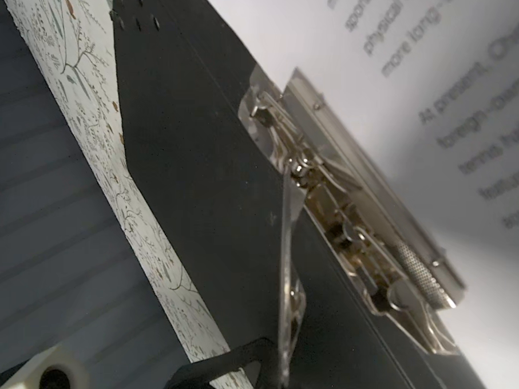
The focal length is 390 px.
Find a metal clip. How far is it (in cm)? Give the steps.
Position in the image: (397, 269)
Endpoints: (260, 69), (455, 353)
Apparent size = √((455 − 260)² + (353 − 69)²) = 345 px
Physical size ≈ 10.1 cm
Distance from the camera = focal length × physical size / apparent size = 390 × 10.1 / 345 = 11.4 cm
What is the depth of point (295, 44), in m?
0.110
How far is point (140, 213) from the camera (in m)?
0.424
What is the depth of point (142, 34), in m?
0.192
